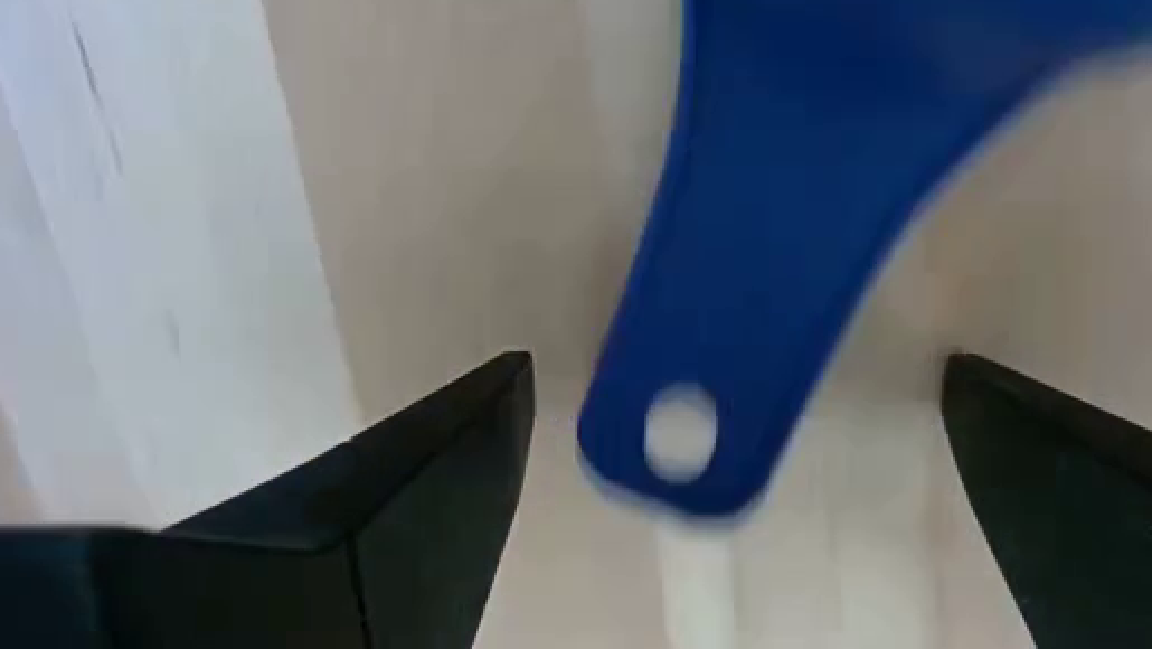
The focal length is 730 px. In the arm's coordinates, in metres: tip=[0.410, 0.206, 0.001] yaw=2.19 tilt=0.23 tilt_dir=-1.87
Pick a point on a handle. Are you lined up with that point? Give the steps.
Handle: at (696, 370)
Going straight down, the gripper lands at: (736, 368)
Error right in the picture ~ -0.006 m
Error up in the picture ~ 0.000 m
Picture right, in the arm's axes = (cos(yaw), sin(yaw)) = (cos(2.19), sin(2.19)) = (-0.580, 0.814)
Picture up, in the arm's axes = (-sin(yaw), cos(yaw)) = (-0.814, -0.580)
Move = error right * picture right + error up * picture up = -0.006 * (-0.580, 0.814) + 0.000 * (-0.814, -0.580) = (0.003, -0.005) m
New position = tip + move = (0.410, 0.206) + (0.003, -0.005) = (0.413, 0.201) m
Length of the move = sqrt(0.003**2 + (-0.005)**2) = 0.006 m
Lined up (within 0.02 m)? 0.006 < 0.02, so yes
